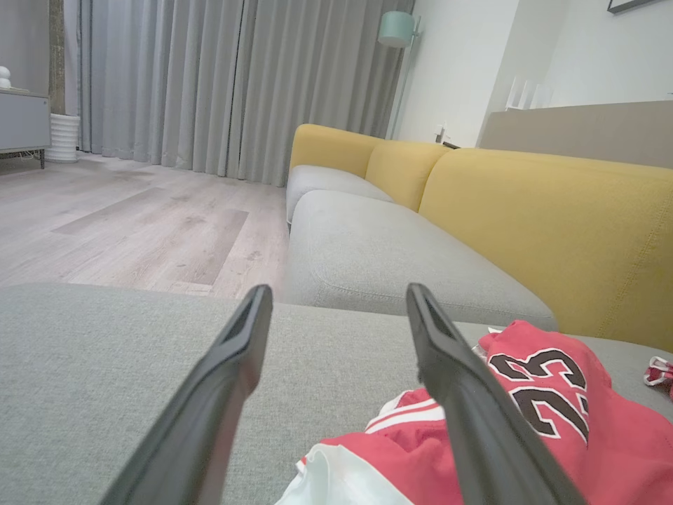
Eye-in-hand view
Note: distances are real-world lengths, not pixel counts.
Distance (the spot at (202, 421), the spot at (38, 55)): 357 centimetres
farther from lens, the spot at (423, 64) or the spot at (202, 421): the spot at (423, 64)
viewer distance to the spot at (495, 391): 7 centimetres
the spot at (187, 32) depth from viewpoint: 311 centimetres
